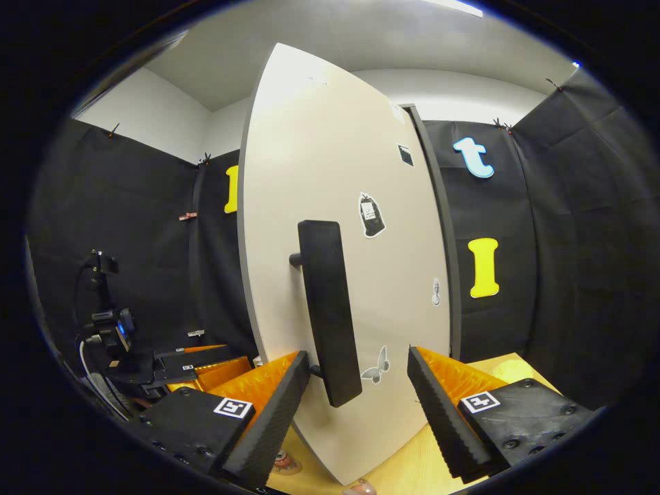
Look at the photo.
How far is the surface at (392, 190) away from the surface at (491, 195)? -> 89.2 cm.
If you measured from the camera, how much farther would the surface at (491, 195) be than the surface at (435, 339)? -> 51.3 cm.
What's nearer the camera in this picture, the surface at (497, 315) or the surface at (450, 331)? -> The surface at (450, 331).
